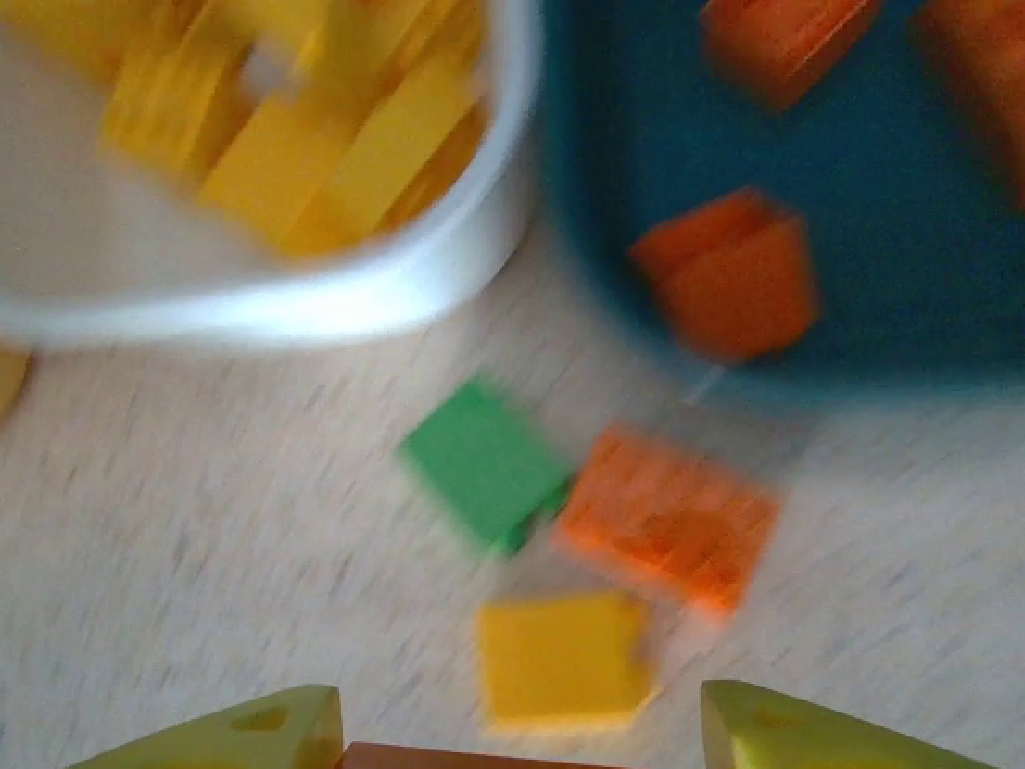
Which way do you tap the loose orange-red brick at (670, 519), right or left in this view, to open the gap between it and the loose green brick at (484, 464)?
right
If the loose orange-red brick at (670, 519) drifted to the right in the image, would it gain clearance from the loose green brick at (484, 464)?
yes
Printing this photo line by line beginning at the top, would the loose yellow brick at (564, 658) start printing earlier than the loose orange-red brick at (670, 519)?
no
A hand reaching in from which edge of the photo is less likely to knock the dark teal tray at (923, 280), right or left?
left
Which half of the photo would you search to find the part of the dark teal tray at (923, 280), right or left?
right
